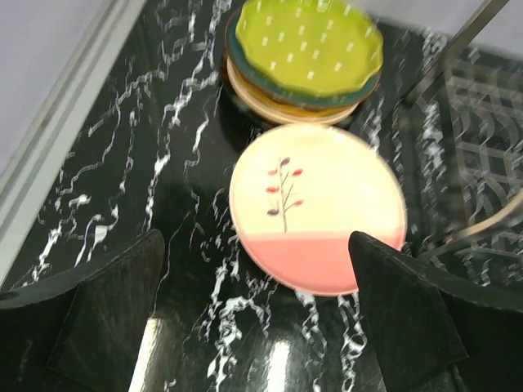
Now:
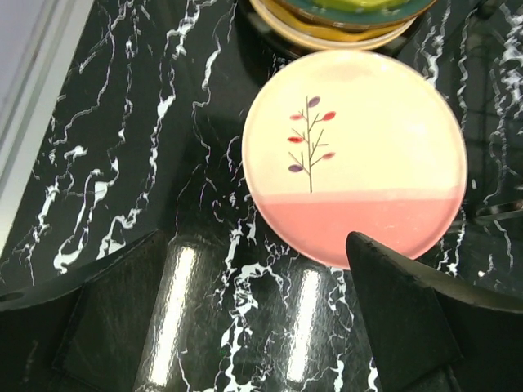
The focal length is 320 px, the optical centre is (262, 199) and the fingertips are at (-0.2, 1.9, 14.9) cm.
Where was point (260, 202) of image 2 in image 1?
[245, 239]
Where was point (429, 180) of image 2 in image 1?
[378, 223]
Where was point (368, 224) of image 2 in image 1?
[333, 257]
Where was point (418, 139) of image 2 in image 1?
[368, 191]
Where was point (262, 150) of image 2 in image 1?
[245, 198]
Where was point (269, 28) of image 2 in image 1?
[248, 106]
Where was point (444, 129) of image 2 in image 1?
[387, 184]
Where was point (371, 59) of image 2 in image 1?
[328, 130]
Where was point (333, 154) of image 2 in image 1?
[302, 202]
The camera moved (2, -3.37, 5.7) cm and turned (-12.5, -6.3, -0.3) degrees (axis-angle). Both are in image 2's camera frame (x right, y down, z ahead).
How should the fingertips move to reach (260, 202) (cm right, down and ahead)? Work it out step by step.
Match in image 1: (245, 239)
Lens distortion: small
Corrected for the turn = (245, 239) rotated by (12.5, 6.3, 0.3) degrees = (280, 169)
Disparity in y = 169 - 202 = -33 px
Pixels from centre = 169 - 199 = -30 px
Depth = (focal length × move down - pixels from centre × move ahead) / disparity = (320 × (-3.37) - (-30) × 5.7) / (-33) = (-1078.4 - (-171)) / (-33) = -907.4 / (-33) = 27.5 cm
Right of the camera = (x - centre x) × depth / focal length = (260 - 262) × 27.5 / 320 = -0.2 cm
Down from the camera = (y - centre y) × depth / focal length = (202 - 199) × 27.5 / 320 = 0.3 cm
Offset = (right, down, depth) - fingertips = (-0.2, 0.3, 27.5) - (-0.2, 1.9, 14.9) = (0.0, -1.6, 12.6) cm
Is that point where the fingertips would close? no
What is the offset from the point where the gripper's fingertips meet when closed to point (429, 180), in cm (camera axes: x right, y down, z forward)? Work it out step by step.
Match in image 1: (378, 223)
Lens distortion: small
Corrected for the turn = (378, 223) rotated by (12.5, 6.3, 0.3) degrees = (421, 153)
Disparity in y = 153 - 180 = -27 px
Pixels from centre = 153 - 199 = -46 px
Depth = (focal length × move down - pixels from centre × move ahead) / disparity = (320 × (-3.37) - (-46) × 5.7) / (-27) = (-1078.4 - (-262.2)) / (-27) = -816.2 / (-27) = 30.2 cm
Right of the camera ≈ 15.9 cm
Down from the camera ≈ -1.7 cm
Offset = (right, down, depth) - fingertips = (15.9, -1.7, 30.2) - (-0.2, 1.9, 14.9) = (16.1, -3.6, 15.3) cm
Is that point where the fingertips would close? no
